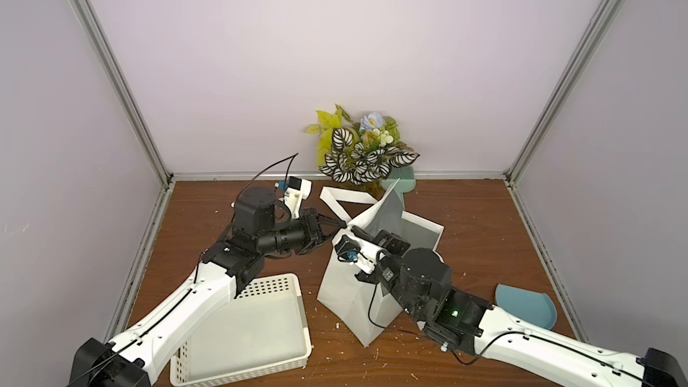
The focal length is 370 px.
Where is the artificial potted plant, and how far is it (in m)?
(364, 151), 0.947 m
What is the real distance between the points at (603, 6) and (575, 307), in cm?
74.3
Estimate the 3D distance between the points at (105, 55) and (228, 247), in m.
0.657
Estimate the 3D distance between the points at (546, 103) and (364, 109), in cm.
51.5
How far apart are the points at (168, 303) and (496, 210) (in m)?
1.013
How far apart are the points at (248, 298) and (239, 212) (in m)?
0.421
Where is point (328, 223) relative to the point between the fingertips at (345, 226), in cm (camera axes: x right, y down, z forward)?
-3.4, -0.7, -1.4
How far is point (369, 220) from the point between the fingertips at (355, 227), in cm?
6.2
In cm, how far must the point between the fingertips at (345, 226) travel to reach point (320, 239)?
7.8
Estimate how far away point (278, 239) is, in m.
0.650
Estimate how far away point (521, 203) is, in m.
1.218
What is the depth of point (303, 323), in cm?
82.7
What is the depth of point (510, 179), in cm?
124.2
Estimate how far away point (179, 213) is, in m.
1.160
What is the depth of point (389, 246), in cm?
62.7
